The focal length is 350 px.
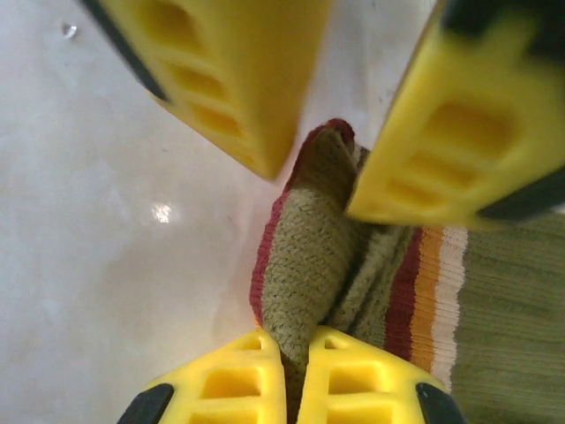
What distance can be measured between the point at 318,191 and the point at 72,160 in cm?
6.6

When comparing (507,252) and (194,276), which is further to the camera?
(507,252)

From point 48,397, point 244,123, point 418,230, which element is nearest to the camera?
point 244,123

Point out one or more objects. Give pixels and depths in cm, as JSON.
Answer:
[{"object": "olive sock", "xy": [309, 247], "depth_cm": 8.9}]

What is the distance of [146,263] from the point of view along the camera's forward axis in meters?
0.094

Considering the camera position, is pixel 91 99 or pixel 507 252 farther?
pixel 507 252

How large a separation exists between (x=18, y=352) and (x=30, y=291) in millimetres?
14

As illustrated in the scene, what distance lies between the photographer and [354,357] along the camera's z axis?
0.073 metres

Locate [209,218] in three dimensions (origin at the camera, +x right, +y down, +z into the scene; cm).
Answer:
(-2.1, 0.1, 10.2)

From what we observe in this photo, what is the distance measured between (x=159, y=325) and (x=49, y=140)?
5.7 cm

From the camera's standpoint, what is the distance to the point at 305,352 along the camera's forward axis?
7.7cm

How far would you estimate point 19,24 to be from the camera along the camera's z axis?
0.091m

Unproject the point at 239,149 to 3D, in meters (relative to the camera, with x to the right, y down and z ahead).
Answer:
(-0.009, -0.014, 0.075)

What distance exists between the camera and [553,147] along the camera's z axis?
0.036 metres

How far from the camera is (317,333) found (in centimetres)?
8.6

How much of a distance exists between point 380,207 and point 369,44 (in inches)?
3.48

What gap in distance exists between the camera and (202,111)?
0.063 m

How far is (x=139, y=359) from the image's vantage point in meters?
0.091
